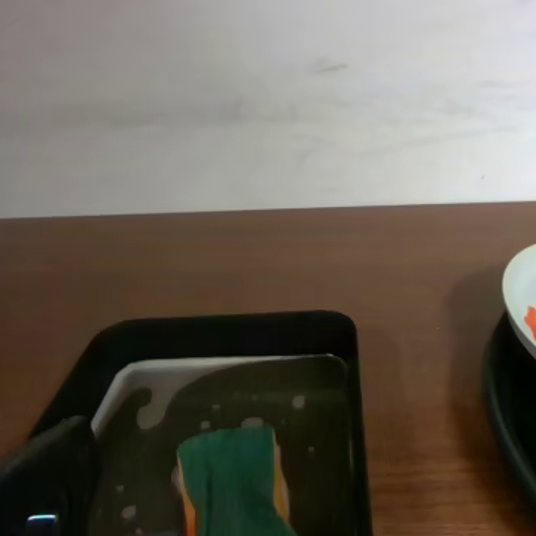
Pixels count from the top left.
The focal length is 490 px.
### Would the sponge survive a crop that discards everything to the right of the gripper?
A: yes
B: no
A

### Suppose a hand presses on the camera-view left side of the sponge and shoves it sideways; will the sponge go away from the gripper or toward the gripper?
A: away from the gripper
B: toward the gripper
B

